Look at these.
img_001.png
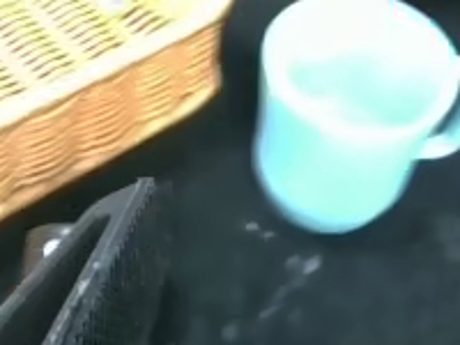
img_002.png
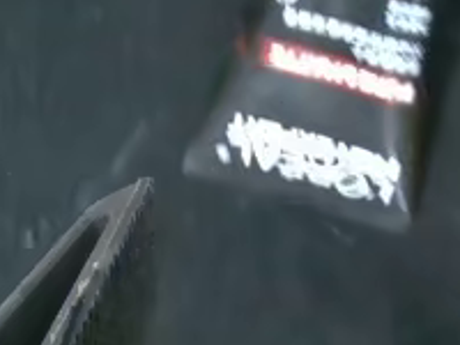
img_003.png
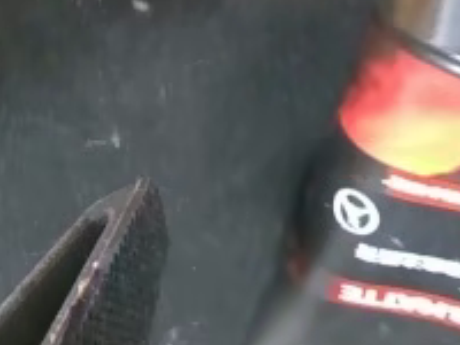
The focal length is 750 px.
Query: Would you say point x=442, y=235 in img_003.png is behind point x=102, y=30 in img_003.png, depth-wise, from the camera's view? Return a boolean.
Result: false
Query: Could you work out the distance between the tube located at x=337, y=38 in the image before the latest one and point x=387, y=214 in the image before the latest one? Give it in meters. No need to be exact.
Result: ~0.06 m
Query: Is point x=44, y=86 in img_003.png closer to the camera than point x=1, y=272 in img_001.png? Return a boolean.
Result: true
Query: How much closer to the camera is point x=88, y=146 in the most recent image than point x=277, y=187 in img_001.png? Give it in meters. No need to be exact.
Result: 0.18 m
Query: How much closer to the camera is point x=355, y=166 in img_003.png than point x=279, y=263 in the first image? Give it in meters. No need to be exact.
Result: 0.23 m
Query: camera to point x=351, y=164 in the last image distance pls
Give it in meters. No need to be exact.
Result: ~0.13 m
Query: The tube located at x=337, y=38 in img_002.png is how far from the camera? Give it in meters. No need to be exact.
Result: ~0.22 m
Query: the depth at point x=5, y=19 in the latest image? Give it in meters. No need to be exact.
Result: ~0.18 m
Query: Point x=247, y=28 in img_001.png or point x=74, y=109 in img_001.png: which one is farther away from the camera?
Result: point x=247, y=28 in img_001.png
